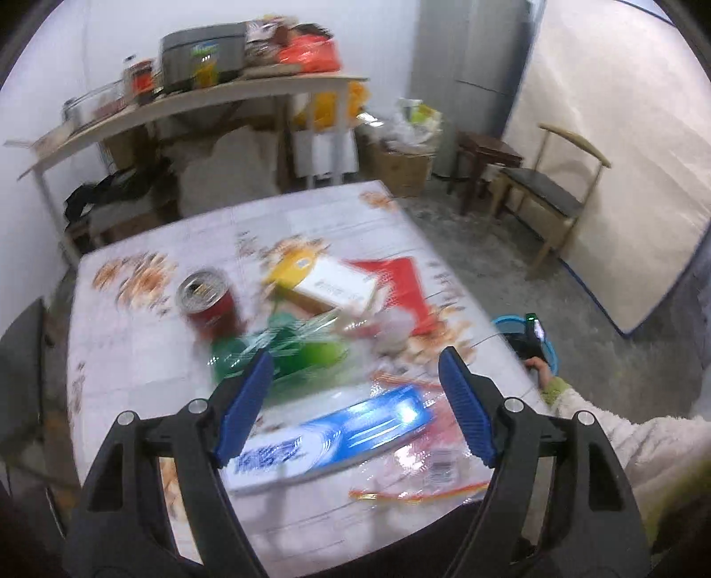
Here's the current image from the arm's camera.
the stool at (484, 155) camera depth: 1.215 m
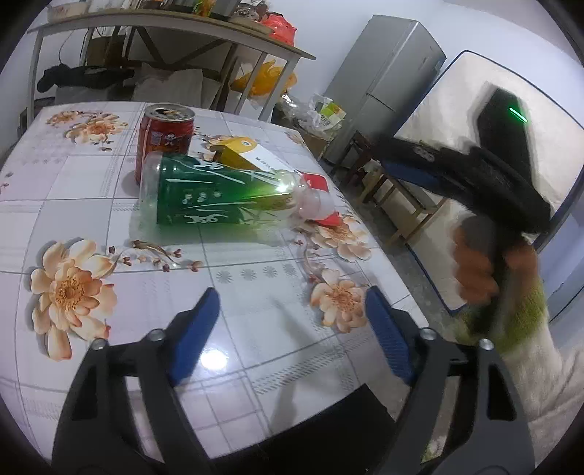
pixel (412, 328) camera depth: 0.081 m
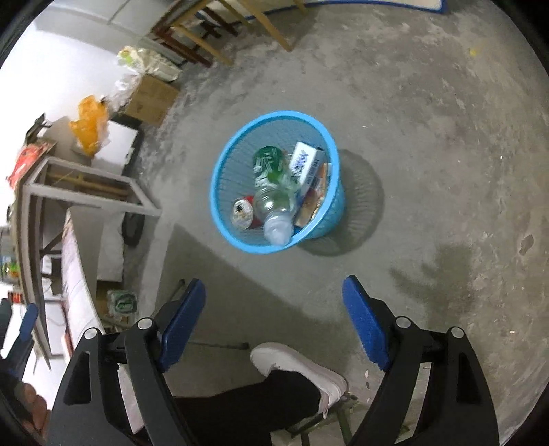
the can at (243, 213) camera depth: 0.382 m
